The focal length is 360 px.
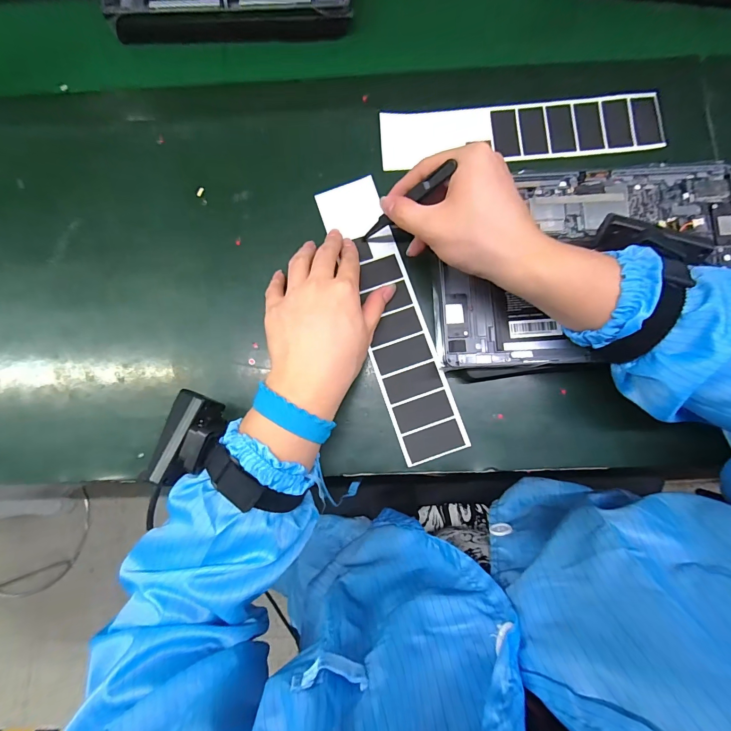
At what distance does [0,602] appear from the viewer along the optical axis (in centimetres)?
98.2

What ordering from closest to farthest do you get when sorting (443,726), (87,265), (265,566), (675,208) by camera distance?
1. (443,726)
2. (265,566)
3. (675,208)
4. (87,265)

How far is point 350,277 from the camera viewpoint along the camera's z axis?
0.932ft

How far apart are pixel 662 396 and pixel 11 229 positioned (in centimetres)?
58.2

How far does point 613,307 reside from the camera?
0.766 feet

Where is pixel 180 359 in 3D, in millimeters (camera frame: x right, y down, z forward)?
(-170, -5, 330)

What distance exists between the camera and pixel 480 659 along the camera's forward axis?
0.671 feet

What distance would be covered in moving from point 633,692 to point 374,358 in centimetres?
24.8

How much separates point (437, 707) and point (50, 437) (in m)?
0.371

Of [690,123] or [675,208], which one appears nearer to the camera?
[675,208]

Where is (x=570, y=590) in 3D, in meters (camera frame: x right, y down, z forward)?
(0.118, 0.130, 0.207)

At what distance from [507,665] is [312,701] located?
0.100 metres

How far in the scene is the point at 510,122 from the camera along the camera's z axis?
350 millimetres

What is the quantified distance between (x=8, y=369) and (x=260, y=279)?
0.248 meters

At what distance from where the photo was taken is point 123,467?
0.318 m

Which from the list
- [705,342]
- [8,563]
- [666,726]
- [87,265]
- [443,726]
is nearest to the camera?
[666,726]

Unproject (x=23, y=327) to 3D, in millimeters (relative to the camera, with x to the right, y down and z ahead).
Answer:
(-322, -36, 338)

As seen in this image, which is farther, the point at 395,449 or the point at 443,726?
the point at 395,449

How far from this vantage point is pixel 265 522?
0.258 meters

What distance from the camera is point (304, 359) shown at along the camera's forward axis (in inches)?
10.20

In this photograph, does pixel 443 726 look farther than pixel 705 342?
No

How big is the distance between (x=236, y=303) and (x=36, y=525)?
45.63 inches

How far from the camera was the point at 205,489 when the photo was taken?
0.261 m
